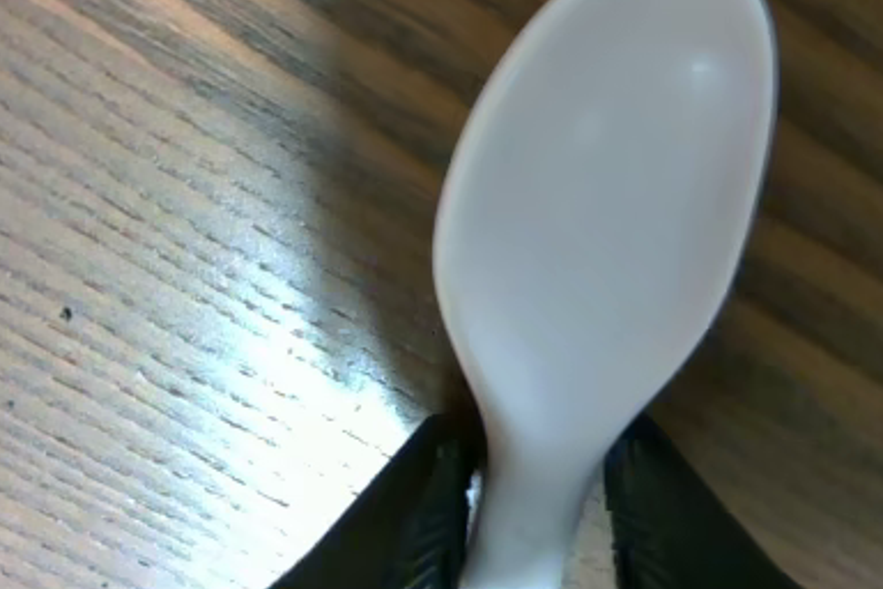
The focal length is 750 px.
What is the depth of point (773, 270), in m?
0.088
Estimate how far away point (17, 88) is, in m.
0.084
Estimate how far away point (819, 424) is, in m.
0.094
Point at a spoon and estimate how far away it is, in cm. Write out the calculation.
Position in the image: (612, 146)
Edges: (438, 219), (709, 324)
Span in pixels = √((709 − 438)² + (324 − 219)²) = 291 px
Physical span ≈ 3.3 cm
Depth = focal length × physical span / span in pixels = 750 × 3.3 / 291 = 8.5 cm
